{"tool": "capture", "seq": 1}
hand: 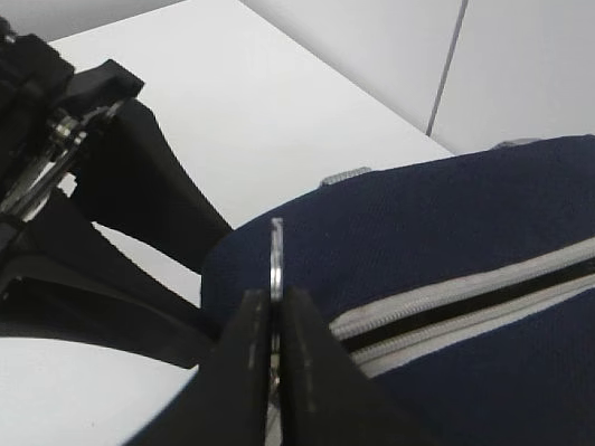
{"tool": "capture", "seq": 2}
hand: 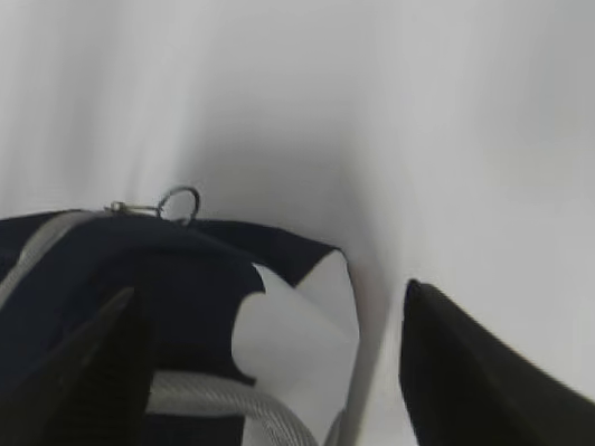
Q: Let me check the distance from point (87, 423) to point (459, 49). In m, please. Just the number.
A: 0.31
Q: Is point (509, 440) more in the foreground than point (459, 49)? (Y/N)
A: Y
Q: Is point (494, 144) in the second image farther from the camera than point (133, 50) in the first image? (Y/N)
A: N
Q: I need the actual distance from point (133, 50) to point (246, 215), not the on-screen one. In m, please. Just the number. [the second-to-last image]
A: 0.35
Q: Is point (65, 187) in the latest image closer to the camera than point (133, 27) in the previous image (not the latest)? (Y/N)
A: Y
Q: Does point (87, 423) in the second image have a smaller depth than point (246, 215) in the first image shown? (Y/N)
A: Y
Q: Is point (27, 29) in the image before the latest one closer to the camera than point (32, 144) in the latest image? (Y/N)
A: N
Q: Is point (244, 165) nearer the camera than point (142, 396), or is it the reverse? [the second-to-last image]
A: point (142, 396)
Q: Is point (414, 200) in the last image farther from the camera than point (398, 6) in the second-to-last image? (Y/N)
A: N
